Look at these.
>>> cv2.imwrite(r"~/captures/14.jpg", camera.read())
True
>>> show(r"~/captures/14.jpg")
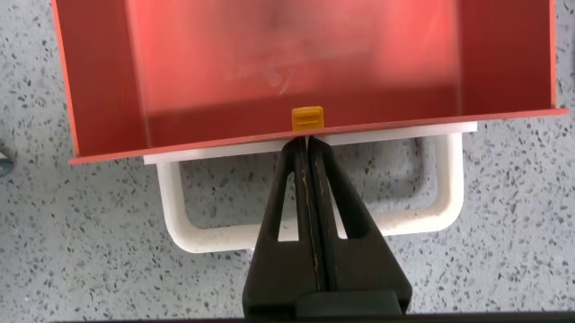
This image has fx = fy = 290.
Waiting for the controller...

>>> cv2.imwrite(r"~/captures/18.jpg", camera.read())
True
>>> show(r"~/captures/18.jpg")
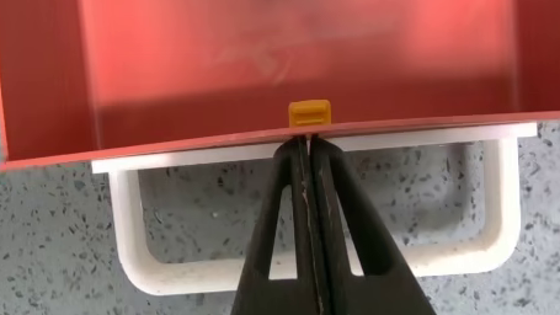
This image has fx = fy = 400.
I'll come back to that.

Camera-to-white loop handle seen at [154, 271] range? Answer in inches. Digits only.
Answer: 6.2
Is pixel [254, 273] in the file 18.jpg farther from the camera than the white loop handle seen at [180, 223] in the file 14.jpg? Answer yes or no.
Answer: No
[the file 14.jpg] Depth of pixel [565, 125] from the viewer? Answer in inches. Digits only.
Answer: 6.8
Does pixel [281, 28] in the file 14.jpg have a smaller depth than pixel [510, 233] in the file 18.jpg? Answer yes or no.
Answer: No
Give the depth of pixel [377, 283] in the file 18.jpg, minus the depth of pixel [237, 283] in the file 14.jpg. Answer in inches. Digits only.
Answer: -4.0
